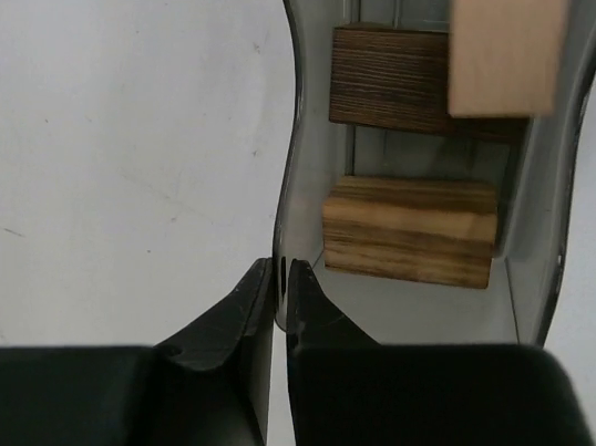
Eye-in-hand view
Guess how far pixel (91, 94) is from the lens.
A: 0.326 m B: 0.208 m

B

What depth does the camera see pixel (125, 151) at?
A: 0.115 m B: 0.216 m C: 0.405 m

B

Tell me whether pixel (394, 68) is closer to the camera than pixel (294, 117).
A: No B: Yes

B

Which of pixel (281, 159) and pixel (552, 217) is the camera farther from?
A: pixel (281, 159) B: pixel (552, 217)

A

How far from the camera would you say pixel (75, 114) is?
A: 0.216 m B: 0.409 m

A

